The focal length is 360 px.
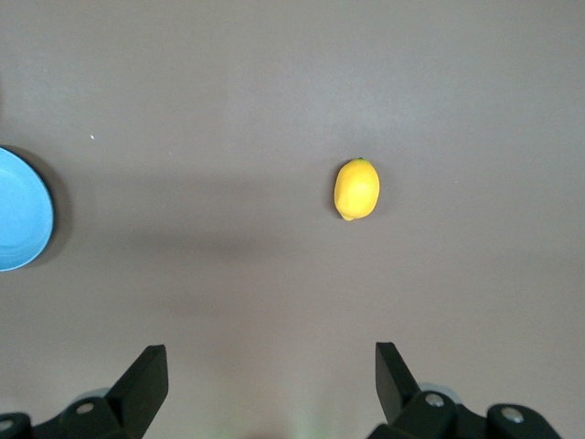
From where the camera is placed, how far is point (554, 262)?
580 mm

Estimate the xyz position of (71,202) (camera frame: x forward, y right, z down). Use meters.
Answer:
(0.552, -0.351, -0.029)

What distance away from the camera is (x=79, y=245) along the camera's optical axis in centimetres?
56.8

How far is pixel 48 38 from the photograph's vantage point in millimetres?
499

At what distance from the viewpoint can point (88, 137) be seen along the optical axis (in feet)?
1.74

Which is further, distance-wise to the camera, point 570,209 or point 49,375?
point 49,375

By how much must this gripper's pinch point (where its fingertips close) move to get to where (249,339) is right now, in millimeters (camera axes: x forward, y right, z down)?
(445, -66, 145)

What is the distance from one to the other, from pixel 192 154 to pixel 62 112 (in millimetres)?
200

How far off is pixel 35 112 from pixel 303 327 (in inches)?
21.09

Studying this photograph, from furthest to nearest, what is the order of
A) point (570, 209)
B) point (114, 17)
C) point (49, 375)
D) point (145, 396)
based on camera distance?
point (49, 375), point (570, 209), point (114, 17), point (145, 396)

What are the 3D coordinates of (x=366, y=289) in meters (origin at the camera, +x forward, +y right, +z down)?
(0.589, 0.120, 0.114)

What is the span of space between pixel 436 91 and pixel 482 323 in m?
0.39

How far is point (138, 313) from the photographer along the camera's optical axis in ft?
1.96

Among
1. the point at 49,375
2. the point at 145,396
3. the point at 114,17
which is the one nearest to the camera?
the point at 145,396

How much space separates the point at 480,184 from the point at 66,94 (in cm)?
64.1

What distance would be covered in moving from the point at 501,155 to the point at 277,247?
0.38m

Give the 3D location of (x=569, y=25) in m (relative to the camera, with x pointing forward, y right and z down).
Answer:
(0.499, 0.390, -0.278)

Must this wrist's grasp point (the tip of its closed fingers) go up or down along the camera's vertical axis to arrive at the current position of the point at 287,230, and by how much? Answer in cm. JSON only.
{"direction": "up", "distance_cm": 4.4}

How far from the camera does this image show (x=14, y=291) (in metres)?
0.58

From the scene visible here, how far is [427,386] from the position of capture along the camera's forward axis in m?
0.63

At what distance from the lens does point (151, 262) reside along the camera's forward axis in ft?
1.89

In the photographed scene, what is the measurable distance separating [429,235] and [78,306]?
59.5 centimetres

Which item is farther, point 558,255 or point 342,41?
point 558,255

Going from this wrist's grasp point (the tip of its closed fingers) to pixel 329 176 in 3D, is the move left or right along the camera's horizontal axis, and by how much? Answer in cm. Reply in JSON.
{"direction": "right", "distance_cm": 6.4}

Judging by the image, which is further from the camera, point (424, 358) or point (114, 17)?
point (424, 358)

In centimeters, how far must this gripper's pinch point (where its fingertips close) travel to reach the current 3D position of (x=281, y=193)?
40.1

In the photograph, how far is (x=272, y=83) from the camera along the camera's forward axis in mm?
515
